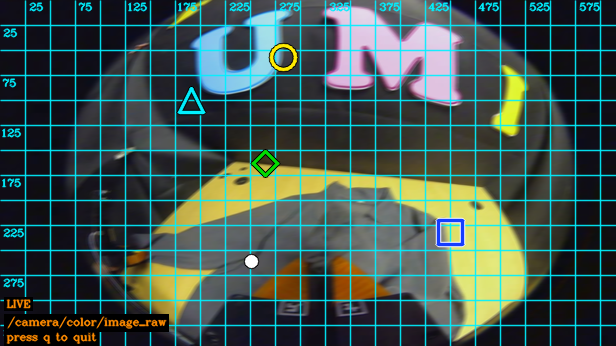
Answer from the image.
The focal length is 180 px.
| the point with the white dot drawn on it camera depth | 280 mm |
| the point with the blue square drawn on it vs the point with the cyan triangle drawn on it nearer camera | The point with the blue square drawn on it |
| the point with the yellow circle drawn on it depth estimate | 330 mm |
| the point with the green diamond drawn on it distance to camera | 644 mm |
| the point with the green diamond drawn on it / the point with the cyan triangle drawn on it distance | 400 mm |
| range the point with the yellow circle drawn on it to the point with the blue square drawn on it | 656 mm |
